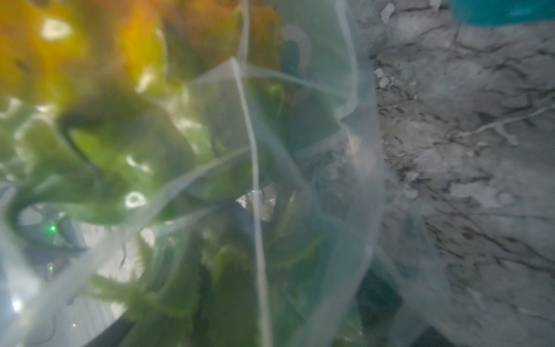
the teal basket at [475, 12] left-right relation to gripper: right
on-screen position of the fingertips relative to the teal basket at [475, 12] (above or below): below
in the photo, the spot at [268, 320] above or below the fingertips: below
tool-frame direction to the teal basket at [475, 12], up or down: up
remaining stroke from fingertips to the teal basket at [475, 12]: 3.4 centimetres
